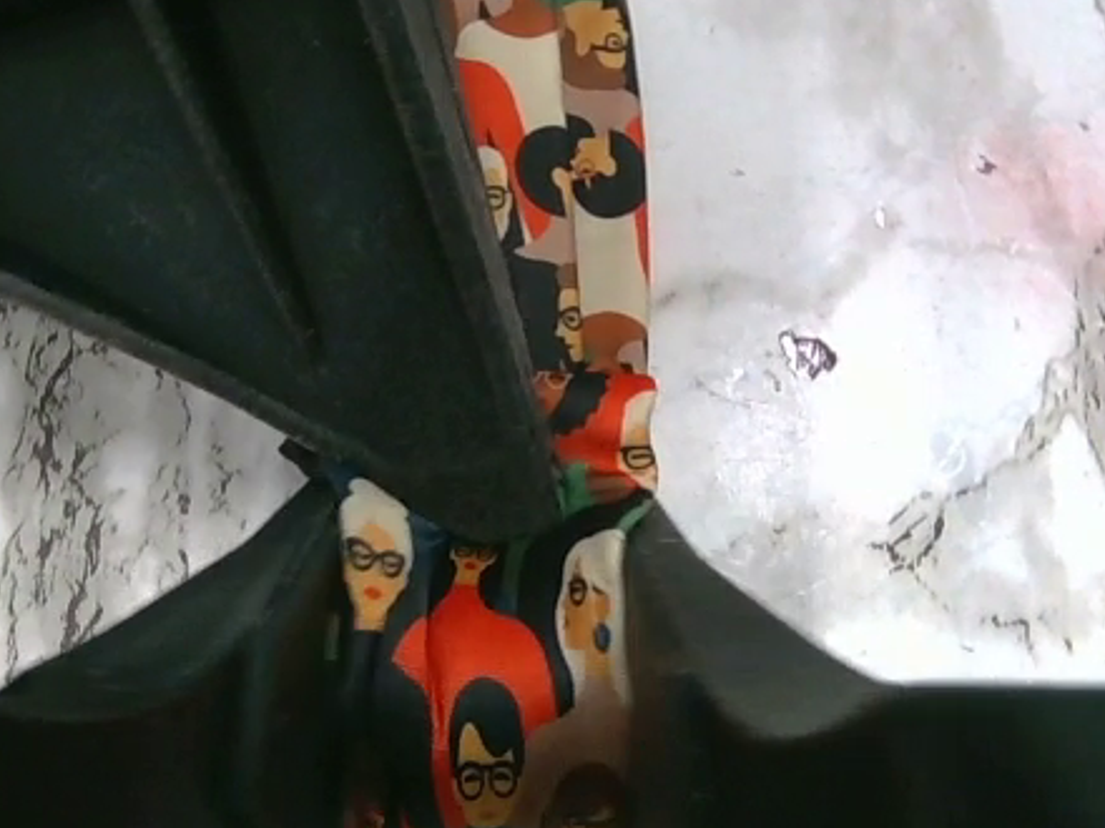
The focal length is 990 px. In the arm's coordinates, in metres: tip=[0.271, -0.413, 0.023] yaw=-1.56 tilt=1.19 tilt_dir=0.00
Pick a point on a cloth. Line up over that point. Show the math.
Cloth: at (488, 693)
Going straight down, the gripper lands at: (489, 504)
Gap right in the image: about 0.001 m
Gap up in the image: about -0.028 m
Image right, in the arm's axes = (cos(yaw), sin(yaw)) = (cos(-1.56), sin(-1.56)) = (0.011, -1.000)
Image up, in the arm's axes = (-sin(yaw), cos(yaw)) = (1.000, 0.011)
Move = gap right * image right + gap up * image up = 0.001 * (0.011, -1.000) + (-0.028) * (1.000, 0.011) = (-0.028, -0.001) m
Goal = tip + move = (0.271, -0.413) + (-0.028, -0.001) = (0.243, -0.414) m
Length of the move = sqrt((-0.028)^2 + (-0.001)^2) = 0.028 m
Already lined up (within 0.02 m)? 0.028 >= 0.02, so no
